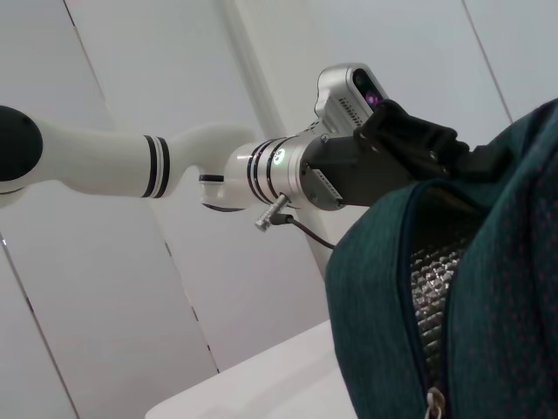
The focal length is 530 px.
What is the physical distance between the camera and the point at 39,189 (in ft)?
4.70

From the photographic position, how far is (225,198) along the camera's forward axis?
20.96 inches

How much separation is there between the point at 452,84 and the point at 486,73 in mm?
65

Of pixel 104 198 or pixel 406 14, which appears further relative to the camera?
pixel 104 198

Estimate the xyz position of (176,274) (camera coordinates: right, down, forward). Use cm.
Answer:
(-30.9, 17.7, 150.5)

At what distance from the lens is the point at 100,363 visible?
1459mm

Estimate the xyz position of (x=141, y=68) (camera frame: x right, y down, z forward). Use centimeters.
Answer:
(-38.7, -38.8, 143.6)

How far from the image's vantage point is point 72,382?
143.8 centimetres

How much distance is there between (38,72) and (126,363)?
2.701 feet

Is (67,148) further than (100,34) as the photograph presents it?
No

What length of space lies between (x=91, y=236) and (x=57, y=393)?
42.6 centimetres

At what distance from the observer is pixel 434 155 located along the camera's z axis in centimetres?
30.8

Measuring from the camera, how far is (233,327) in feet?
4.99

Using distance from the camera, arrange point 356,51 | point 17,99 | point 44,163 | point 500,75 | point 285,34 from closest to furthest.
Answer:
point 44,163 < point 500,75 < point 356,51 < point 285,34 < point 17,99

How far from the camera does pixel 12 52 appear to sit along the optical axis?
140.7 cm

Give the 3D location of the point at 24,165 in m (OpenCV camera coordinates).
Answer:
(-0.206, -0.037, 0.422)

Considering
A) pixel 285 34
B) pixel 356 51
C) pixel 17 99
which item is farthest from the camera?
pixel 17 99

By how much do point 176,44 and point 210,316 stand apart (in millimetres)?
758

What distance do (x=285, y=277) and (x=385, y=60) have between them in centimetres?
79.7

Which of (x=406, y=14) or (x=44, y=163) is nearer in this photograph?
(x=44, y=163)

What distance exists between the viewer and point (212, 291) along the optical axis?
4.942 feet

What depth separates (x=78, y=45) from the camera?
4.700ft

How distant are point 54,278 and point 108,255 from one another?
0.15 metres
